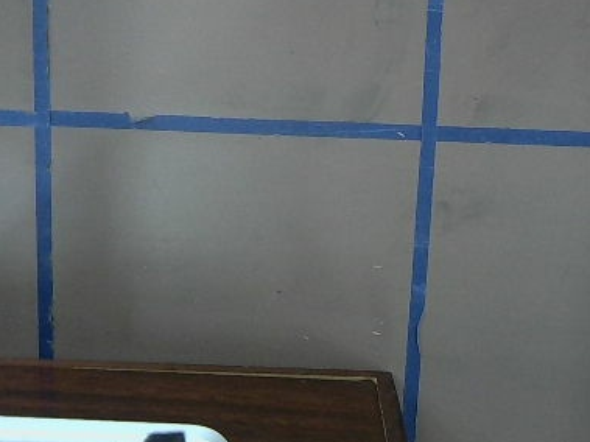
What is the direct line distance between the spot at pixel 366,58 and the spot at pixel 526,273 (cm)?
17.7
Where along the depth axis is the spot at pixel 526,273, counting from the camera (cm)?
47.1
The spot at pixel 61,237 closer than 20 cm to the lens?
nope
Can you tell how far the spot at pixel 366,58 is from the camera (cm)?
44.7
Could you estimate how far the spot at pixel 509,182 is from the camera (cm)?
45.9
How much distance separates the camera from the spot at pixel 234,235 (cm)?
47.6
